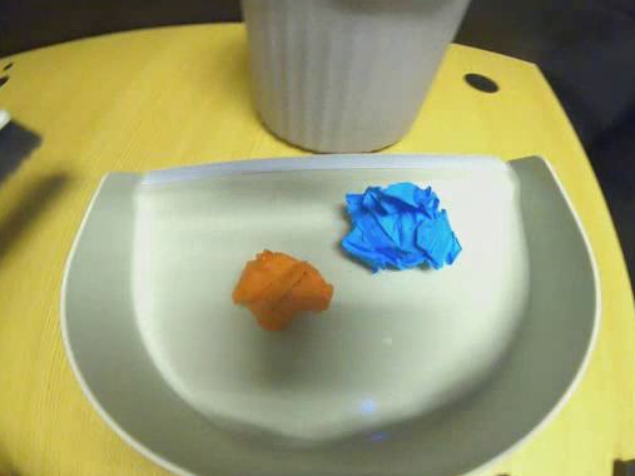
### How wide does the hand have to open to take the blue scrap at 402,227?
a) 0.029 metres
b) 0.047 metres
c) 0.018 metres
b

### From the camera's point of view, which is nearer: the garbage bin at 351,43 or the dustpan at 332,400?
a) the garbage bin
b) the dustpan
b

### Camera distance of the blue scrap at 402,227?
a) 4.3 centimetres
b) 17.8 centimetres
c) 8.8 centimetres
b

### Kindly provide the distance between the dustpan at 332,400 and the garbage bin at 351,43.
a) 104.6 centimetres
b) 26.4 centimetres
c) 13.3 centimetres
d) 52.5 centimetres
b

